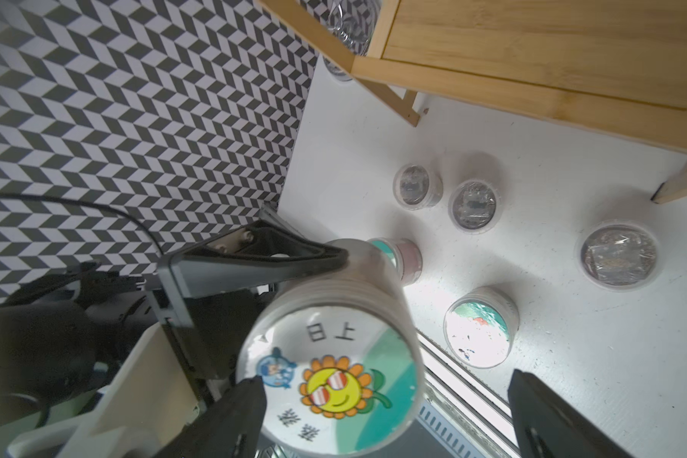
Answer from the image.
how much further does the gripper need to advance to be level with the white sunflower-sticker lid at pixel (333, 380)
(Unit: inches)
Approximately 0.6 inches.
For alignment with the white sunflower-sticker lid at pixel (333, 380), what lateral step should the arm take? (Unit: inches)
Approximately 0.7 inches left.
